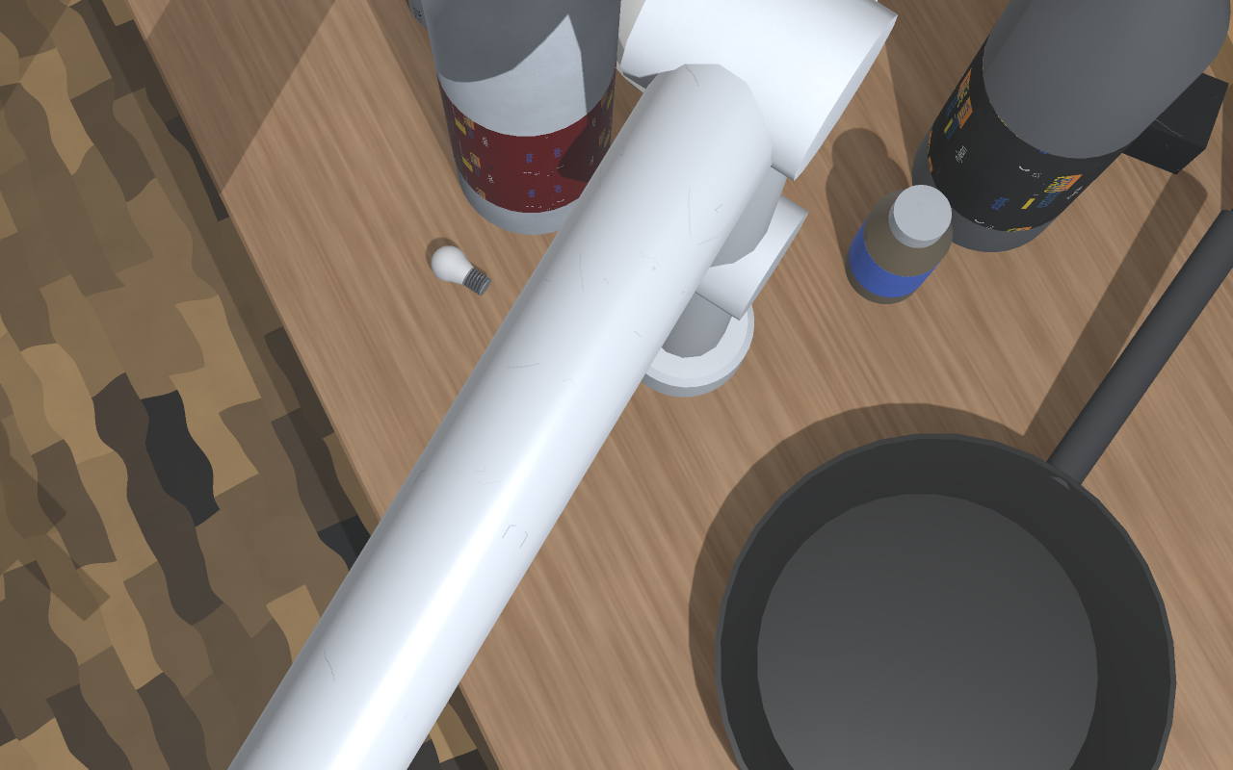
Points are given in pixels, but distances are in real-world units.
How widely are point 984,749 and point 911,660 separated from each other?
0.060 m

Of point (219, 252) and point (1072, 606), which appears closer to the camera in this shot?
point (1072, 606)

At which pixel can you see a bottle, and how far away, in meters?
(900,243), 0.795 meters

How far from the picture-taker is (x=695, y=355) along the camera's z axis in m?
0.824

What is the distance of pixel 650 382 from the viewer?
0.841 metres

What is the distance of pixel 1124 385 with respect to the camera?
81.0cm

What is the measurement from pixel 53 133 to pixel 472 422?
1366 mm

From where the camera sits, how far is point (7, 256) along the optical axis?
160.9 centimetres

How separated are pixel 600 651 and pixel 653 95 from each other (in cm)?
44.8

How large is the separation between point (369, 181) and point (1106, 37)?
42.3 cm

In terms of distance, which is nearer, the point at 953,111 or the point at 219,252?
the point at 953,111

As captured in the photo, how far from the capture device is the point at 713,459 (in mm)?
851

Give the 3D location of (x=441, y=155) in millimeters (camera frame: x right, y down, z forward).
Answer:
(-101, -133, 883)

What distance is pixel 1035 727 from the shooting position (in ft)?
2.699

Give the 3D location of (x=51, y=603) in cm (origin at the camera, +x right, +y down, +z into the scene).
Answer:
(-56.9, 22.1, 153.7)

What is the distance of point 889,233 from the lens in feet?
2.612

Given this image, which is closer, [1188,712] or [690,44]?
[690,44]

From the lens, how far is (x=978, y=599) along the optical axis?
0.836 m
